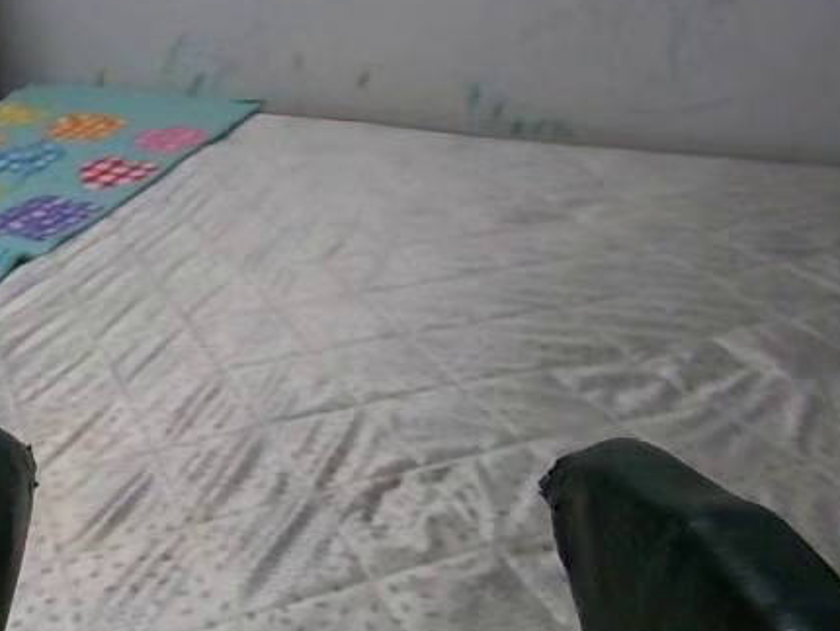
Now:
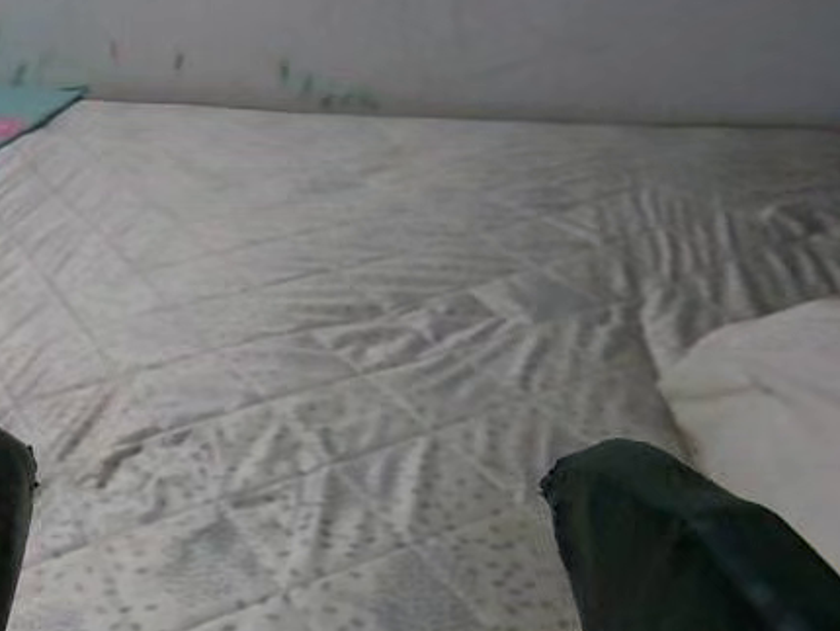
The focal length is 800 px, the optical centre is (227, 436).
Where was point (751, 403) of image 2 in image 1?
out of view
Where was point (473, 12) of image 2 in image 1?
[693, 43]
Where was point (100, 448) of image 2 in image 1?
[357, 478]
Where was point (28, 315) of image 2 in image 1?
[252, 332]
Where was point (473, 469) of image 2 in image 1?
hidden
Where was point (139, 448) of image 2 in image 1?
[398, 481]
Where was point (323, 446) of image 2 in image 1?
hidden
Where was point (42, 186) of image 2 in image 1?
[237, 199]
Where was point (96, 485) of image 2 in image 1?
[361, 517]
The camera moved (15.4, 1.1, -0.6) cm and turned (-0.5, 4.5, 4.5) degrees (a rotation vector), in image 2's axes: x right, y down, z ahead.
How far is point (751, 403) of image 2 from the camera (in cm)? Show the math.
Match in image 1: out of view, so can't triangulate
Depth ≈ 51.1 cm
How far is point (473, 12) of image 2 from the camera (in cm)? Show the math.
Match in image 1: (693, 43)
Lens distortion: small
With the camera's turn undone = (693, 43) rotated by (0.5, -4.5, -4.5) degrees = (583, 18)
Disparity in x = 583 - 473 = 110 px
Pixels from centre = 583 - 227 = 356 px
Depth = (focal length · move right - pixels from centre · move ahead) / disparity = (800 · 15.4 - 356 · (-0.6)) / 110 = (12320 - (-213.6)) / 110 = 12533.6 / 110 = 113.9 cm
